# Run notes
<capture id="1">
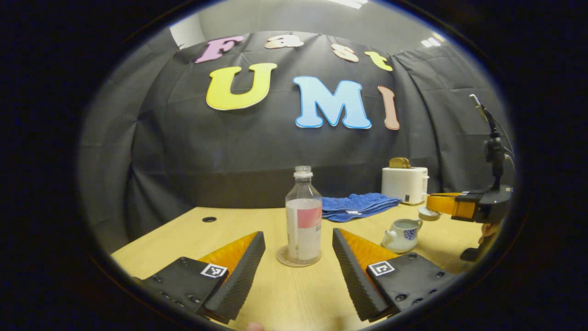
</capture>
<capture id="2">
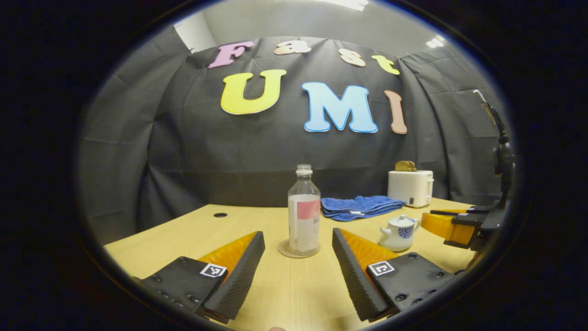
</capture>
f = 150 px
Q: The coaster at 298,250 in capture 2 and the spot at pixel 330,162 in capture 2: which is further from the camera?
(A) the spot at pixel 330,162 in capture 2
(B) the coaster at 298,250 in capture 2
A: (A)
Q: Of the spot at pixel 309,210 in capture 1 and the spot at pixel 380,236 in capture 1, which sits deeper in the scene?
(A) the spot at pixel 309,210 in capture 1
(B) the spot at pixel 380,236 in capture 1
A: (B)
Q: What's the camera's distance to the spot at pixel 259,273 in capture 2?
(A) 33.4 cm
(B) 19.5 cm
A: (B)
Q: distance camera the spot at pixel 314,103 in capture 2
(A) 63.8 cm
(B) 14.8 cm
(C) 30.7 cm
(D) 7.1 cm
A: (A)
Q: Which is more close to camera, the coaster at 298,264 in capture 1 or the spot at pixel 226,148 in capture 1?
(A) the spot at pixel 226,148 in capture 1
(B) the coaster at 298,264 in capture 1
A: (B)
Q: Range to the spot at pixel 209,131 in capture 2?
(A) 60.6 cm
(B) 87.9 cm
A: (A)
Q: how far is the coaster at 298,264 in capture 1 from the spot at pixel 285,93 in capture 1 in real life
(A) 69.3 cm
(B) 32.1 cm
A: (A)
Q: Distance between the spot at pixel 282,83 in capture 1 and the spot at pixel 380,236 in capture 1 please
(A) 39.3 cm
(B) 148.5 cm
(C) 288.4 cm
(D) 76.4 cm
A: (D)
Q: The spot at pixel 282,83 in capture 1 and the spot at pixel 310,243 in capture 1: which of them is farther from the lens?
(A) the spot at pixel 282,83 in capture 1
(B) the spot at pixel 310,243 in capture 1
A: (A)
